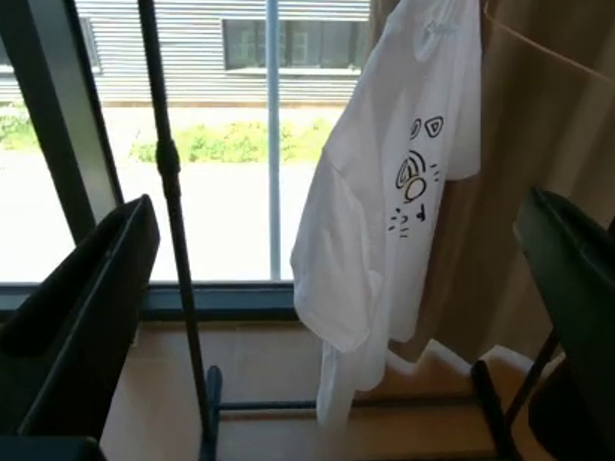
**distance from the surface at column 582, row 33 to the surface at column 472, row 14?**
approx 9.5 inches

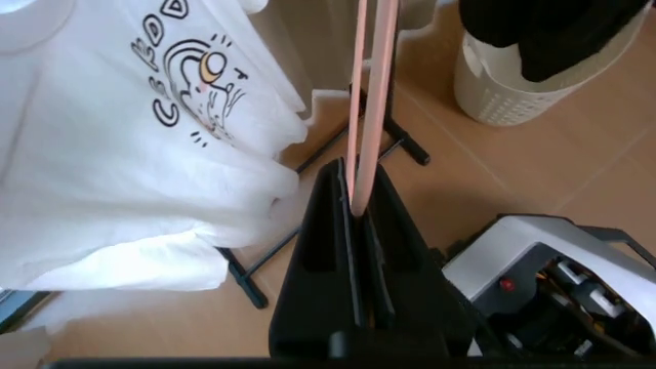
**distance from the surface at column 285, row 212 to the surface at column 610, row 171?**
approx 42.5 inches

